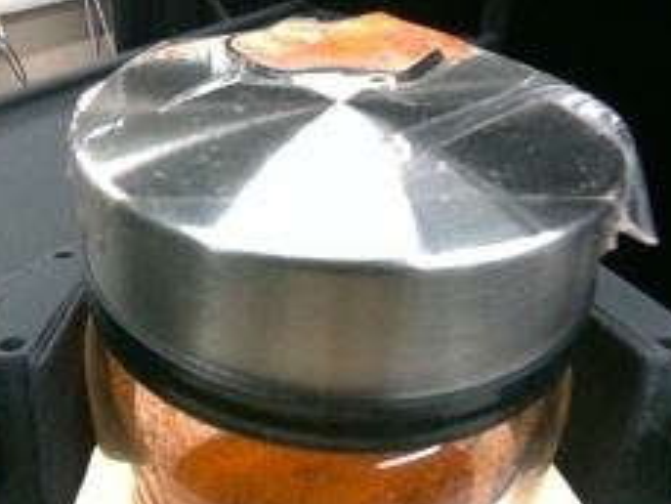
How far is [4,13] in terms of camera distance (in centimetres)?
146.3

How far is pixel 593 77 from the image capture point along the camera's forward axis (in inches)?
40.25

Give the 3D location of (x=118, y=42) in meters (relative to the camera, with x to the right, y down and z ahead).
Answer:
(-0.496, -0.479, 1.392)

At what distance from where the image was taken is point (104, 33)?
1.711 m

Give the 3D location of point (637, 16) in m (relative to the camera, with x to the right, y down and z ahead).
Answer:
(0.428, -0.339, 0.957)

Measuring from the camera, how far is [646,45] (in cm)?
96.3

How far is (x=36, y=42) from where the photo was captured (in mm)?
1565

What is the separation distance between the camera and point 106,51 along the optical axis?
174.6 cm

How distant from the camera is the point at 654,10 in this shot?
0.939m

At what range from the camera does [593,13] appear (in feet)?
3.259

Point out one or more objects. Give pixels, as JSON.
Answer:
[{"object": "jar", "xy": [323, 496]}, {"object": "lid", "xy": [338, 218]}]
